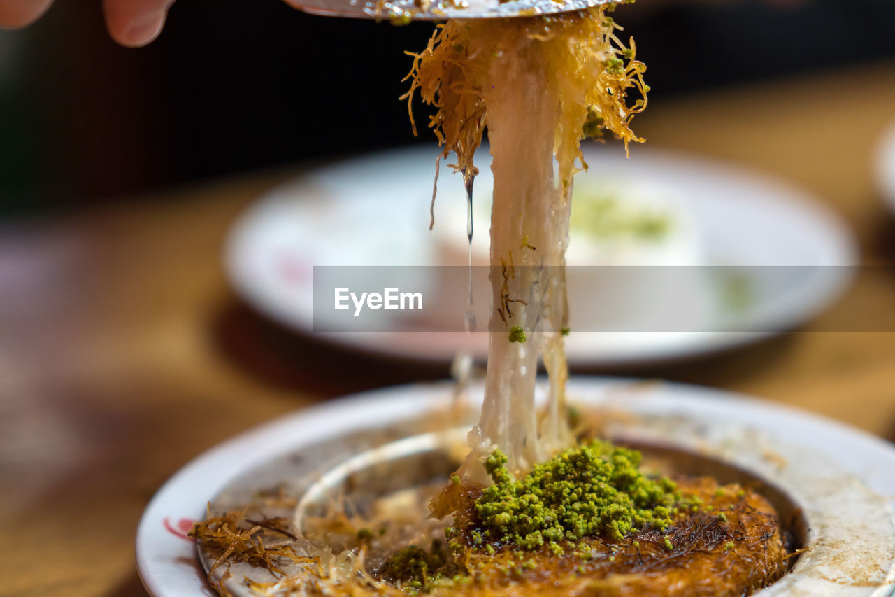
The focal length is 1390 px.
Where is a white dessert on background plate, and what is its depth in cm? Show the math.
Location: (603, 253)
Edges: (437, 215), (705, 280)
Span in the image = √((705 - 437)² + (280 - 215)²) = 276 px
Real span ≈ 8.7 cm
Depth = focal length · real span / span in the image = 1390 · 8.7 / 276 = 43.8 cm
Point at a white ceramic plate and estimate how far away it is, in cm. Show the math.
Location: (403, 235)
Edges: (229, 239), (851, 253)
Span in the image = √((851 - 229)² + (253 - 239)²) = 622 px
Real span ≈ 21.4 cm
Depth = focal length · real span / span in the image = 1390 · 21.4 / 622 = 47.8 cm
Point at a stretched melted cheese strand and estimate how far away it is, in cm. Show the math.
Location: (529, 193)
Edges: (518, 472), (533, 17)
Span in the image = √((533 - 518)² + (472 - 17)²) = 455 px
Real span ≈ 8.8 cm
Depth = focal length · real span / span in the image = 1390 · 8.8 / 455 = 26.9 cm
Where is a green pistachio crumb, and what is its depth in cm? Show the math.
Location: (574, 497)
Edges: (475, 507), (676, 488)
Span in the image = √((676 - 475)² + (507 - 488)²) = 202 px
Real span ≈ 3.9 cm
Depth = focal length · real span / span in the image = 1390 · 3.9 / 202 = 26.8 cm
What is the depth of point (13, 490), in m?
0.33
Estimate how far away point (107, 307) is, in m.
0.43
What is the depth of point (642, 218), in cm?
44.6
